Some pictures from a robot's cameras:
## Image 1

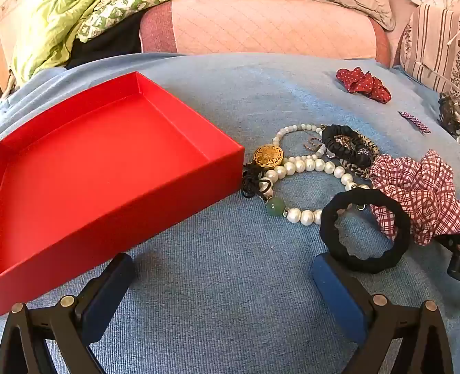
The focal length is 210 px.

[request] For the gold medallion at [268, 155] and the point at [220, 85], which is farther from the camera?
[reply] point at [220, 85]
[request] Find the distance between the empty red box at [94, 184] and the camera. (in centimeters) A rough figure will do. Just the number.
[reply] 15
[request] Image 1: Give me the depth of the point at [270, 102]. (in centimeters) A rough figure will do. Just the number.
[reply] 24
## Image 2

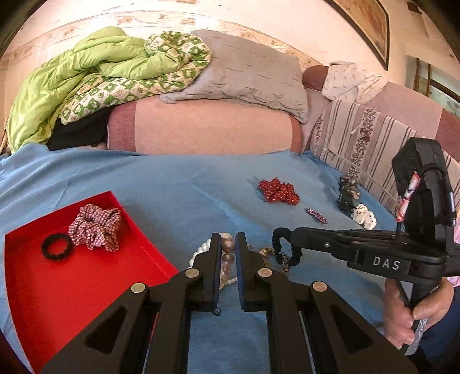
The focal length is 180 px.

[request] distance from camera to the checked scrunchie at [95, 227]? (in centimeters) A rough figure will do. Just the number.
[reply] 19
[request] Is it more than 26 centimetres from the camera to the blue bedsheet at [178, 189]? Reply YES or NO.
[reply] YES.
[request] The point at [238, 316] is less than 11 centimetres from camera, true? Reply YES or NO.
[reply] NO.
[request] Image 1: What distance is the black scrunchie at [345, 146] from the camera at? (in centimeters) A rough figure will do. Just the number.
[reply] 15
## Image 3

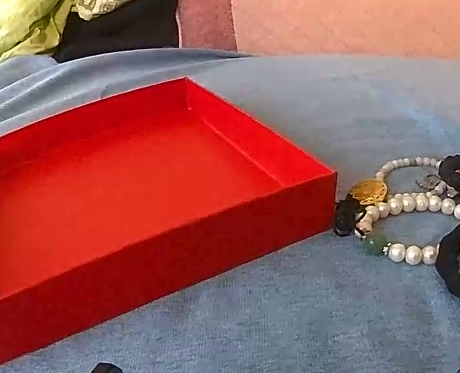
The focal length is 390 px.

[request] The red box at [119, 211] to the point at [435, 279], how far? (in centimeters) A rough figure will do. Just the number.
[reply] 19
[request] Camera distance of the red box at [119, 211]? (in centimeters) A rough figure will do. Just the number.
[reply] 24
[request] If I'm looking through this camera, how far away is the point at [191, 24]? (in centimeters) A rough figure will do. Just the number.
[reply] 65
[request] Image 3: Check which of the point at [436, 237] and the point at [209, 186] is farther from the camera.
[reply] point at [209, 186]
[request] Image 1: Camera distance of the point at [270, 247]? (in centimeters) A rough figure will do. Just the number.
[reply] 11
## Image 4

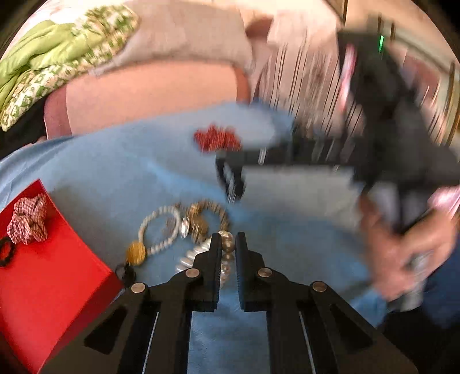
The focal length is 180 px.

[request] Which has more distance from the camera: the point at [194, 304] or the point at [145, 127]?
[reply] point at [145, 127]
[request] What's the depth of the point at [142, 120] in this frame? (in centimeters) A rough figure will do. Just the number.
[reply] 44
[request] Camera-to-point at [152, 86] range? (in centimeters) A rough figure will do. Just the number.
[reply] 45
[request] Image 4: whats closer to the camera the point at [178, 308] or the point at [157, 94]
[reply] point at [178, 308]
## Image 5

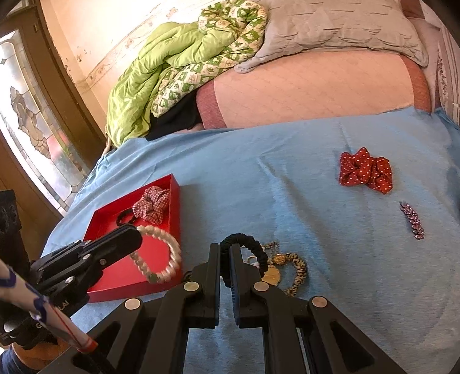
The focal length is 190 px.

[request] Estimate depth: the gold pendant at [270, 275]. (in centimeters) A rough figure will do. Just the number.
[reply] 19
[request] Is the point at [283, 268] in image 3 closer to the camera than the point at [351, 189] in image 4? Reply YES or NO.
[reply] YES.
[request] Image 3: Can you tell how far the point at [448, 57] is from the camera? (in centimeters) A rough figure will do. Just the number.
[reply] 58
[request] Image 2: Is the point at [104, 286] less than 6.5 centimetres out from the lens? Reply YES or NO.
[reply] NO.
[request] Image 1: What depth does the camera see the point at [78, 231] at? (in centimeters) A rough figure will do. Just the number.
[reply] 8
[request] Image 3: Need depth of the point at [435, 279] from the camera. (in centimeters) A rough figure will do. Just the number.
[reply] 16
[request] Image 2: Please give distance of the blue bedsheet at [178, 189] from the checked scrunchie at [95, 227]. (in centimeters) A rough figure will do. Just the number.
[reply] 20
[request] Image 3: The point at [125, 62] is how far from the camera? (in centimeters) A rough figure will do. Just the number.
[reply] 57
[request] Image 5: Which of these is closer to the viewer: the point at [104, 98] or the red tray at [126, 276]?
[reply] red tray at [126, 276]
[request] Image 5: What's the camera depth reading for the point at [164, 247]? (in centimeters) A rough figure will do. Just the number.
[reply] 28
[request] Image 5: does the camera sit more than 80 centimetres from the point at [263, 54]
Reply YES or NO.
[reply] NO.
